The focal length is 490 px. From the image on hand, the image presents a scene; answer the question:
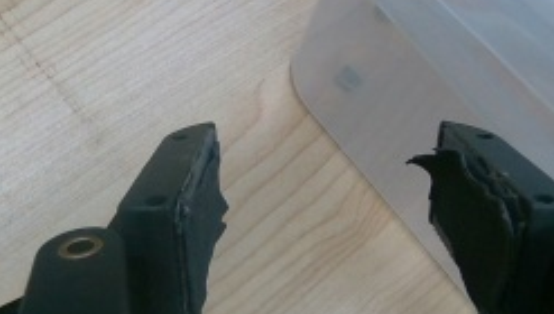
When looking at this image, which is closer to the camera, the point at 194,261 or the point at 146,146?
the point at 194,261

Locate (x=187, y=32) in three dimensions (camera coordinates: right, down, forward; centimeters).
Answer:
(-4.0, -5.6, 22.2)

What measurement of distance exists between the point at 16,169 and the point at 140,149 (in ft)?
0.15

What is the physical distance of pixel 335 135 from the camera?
0.21 m

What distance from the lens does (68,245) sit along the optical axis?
75mm

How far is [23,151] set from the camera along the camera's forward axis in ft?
0.63

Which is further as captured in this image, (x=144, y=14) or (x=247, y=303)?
(x=144, y=14)

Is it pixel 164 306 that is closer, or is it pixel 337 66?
pixel 164 306

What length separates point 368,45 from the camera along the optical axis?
6.33 inches

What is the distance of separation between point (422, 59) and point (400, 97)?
0.02 metres

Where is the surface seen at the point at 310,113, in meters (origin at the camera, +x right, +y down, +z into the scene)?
(0.016, -0.020, 0.222)

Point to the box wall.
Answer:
[546,45]

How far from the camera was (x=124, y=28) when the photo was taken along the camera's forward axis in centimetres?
21.6

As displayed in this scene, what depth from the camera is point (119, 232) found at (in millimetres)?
78

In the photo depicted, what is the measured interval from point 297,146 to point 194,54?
6.1 centimetres

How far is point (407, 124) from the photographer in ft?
0.57

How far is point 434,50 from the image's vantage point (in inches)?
5.07

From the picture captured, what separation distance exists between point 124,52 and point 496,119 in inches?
6.12
